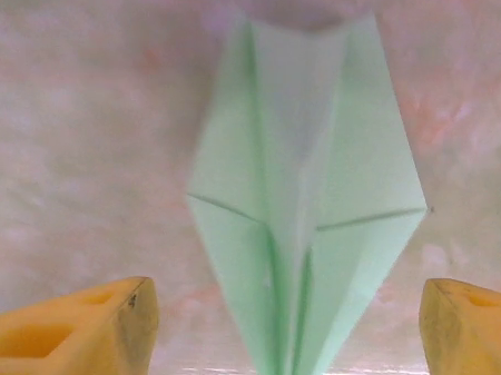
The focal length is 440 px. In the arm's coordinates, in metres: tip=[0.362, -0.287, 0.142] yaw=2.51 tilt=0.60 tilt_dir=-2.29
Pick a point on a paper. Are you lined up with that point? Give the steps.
Paper: pixel (306, 197)
Spot straight below the gripper: (273, 218)
Gap right in the picture ≈ 0.017 m
Gap up in the picture ≈ 0.011 m
Picture right, in the arm's axes = (cos(yaw), sin(yaw)) = (cos(2.51), sin(2.51)) = (-0.807, 0.590)
Picture up, in the arm's axes = (-sin(yaw), cos(yaw)) = (-0.590, -0.807)
Move = gap right · picture right + gap up · picture up = 0.017 · (-0.807, 0.590) + 0.011 · (-0.590, -0.807) = (-0.020, 0.001) m
Target = tip + move = (0.362, -0.287) + (-0.020, 0.001) = (0.342, -0.286) m
Length of the move = √((-0.020)² + 0.001²) = 0.02002 m
Lined up (within 0.02 m)? 0.02002 ≥ 0.02, so no
